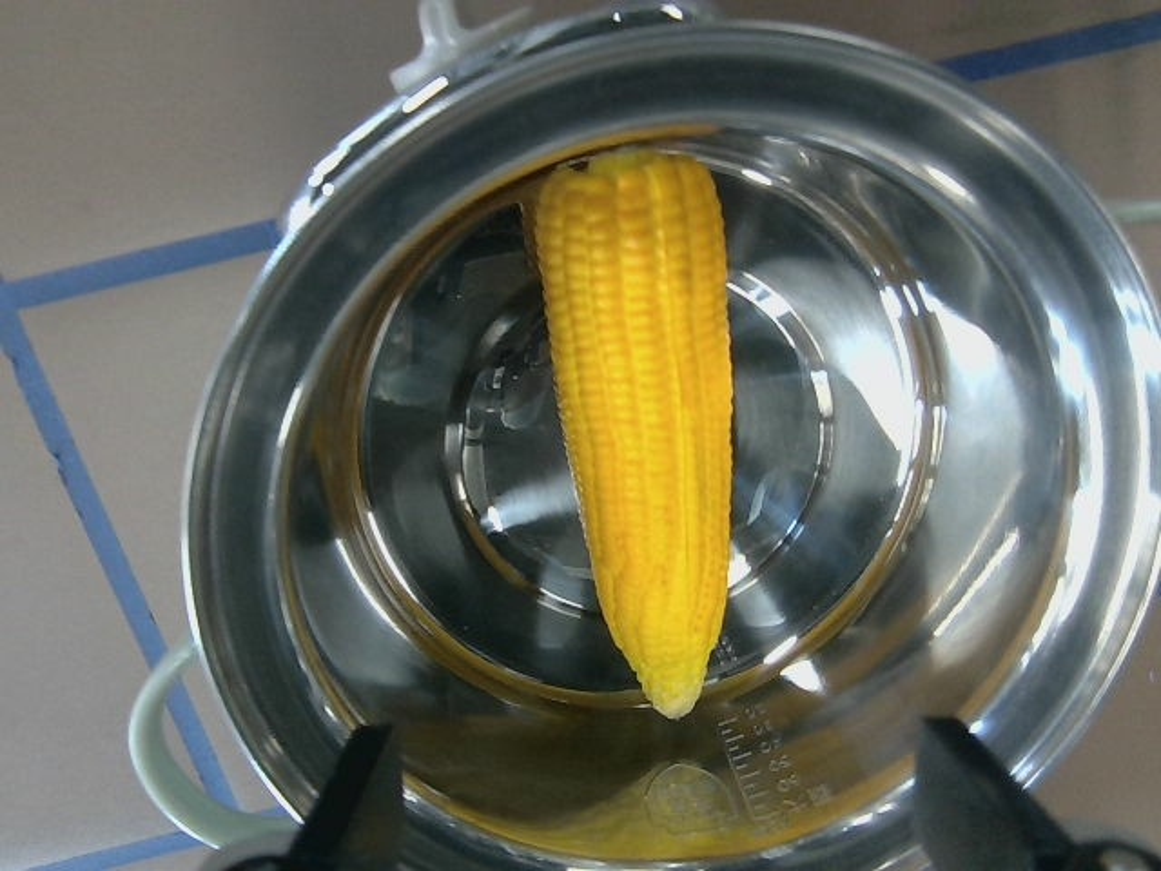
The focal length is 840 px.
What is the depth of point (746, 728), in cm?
28.0
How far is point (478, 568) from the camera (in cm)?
28.8
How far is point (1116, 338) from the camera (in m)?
0.193
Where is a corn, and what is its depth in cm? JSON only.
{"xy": [626, 227], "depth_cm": 21.2}
